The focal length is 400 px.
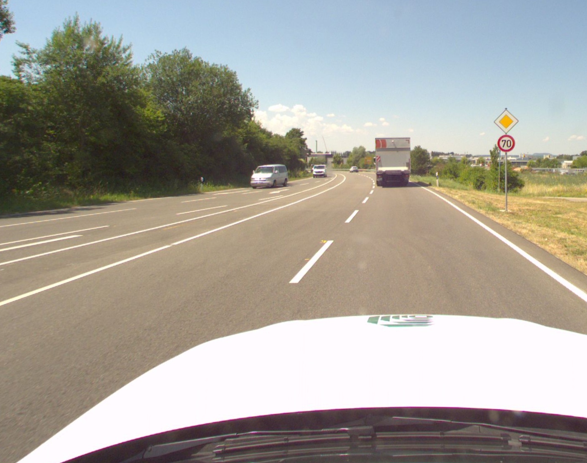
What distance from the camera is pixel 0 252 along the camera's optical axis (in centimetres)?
969

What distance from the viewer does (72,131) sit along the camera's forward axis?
98.5 feet

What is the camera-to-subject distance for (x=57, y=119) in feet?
89.4

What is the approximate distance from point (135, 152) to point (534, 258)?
32.7m

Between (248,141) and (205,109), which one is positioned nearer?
(205,109)

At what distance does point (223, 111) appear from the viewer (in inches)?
1608

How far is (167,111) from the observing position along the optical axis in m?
35.7

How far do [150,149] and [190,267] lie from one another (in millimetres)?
29741

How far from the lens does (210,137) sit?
128 feet

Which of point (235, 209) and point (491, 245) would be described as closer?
point (491, 245)

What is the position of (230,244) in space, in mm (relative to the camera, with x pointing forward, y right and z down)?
(8727, -1141, 204)

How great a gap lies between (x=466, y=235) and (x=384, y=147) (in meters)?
20.6

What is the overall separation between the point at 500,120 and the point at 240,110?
2912 centimetres

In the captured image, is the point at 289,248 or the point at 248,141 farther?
the point at 248,141

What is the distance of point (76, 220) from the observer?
50.4 ft

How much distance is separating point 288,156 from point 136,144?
1247 inches

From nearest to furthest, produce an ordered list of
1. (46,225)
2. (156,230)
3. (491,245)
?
(491,245), (156,230), (46,225)

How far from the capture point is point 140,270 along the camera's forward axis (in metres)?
6.99

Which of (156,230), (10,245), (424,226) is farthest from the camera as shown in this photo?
(156,230)

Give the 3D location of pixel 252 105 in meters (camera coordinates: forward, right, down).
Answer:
(40.20, -3.80, -12.16)

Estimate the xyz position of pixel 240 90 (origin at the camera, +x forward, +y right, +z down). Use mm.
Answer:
(42020, -5110, -14188)

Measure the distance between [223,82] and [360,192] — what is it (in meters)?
20.7

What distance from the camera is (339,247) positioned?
7.58m
